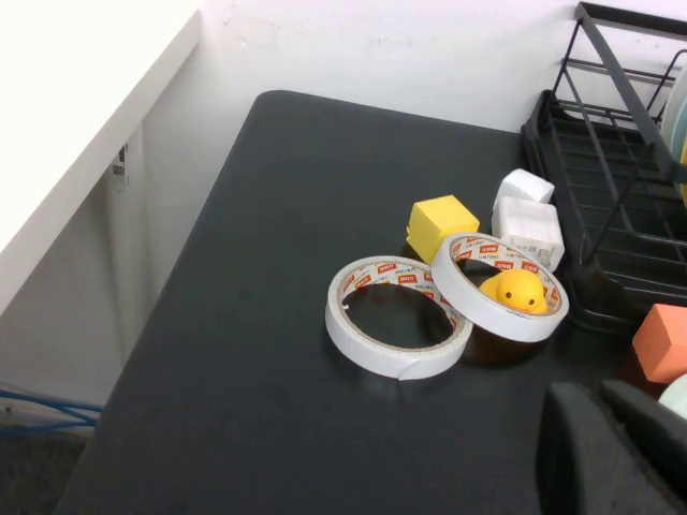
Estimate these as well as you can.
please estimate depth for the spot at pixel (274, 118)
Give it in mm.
626 mm

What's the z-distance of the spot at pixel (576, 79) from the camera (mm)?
660 mm

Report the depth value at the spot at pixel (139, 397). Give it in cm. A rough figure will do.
35 cm

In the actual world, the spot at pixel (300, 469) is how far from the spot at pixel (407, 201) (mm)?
277 mm

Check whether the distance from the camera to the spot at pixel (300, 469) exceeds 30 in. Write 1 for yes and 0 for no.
0

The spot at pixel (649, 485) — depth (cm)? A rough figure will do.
8 cm

